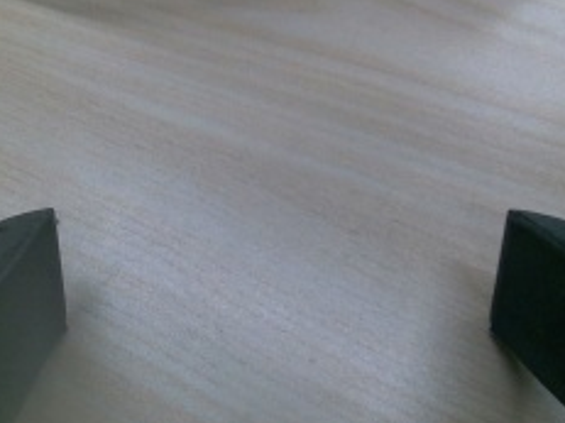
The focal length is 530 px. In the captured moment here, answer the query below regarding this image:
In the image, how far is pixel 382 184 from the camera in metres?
0.121

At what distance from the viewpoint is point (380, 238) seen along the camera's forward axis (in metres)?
0.115

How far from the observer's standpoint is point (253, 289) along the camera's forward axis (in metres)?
0.107

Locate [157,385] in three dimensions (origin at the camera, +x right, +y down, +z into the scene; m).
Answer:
(-0.023, 0.032, 0.097)

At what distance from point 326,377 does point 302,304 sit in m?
0.015

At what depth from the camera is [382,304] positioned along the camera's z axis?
10.8 cm

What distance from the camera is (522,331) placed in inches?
3.41

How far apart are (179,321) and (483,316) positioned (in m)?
0.060

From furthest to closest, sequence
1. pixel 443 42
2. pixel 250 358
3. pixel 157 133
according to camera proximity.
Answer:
pixel 443 42 > pixel 157 133 > pixel 250 358

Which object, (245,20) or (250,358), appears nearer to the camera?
(250,358)

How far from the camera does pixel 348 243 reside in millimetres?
114

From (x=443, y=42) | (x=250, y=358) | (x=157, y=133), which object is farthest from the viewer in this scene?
(x=443, y=42)

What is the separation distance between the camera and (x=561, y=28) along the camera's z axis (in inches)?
5.86

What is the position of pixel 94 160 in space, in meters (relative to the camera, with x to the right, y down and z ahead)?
(-0.043, -0.012, 0.117)

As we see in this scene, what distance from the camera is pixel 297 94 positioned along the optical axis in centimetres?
13.1

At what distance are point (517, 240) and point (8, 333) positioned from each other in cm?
7.5

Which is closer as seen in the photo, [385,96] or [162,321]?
[162,321]

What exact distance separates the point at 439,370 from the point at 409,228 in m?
0.030

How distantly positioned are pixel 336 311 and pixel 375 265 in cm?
1.3

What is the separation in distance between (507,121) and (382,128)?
0.100 ft

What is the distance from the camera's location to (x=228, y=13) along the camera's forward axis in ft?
0.466

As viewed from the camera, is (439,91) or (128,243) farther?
(439,91)

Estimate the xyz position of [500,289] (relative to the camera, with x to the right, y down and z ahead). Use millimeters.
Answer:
(38, 14, 97)
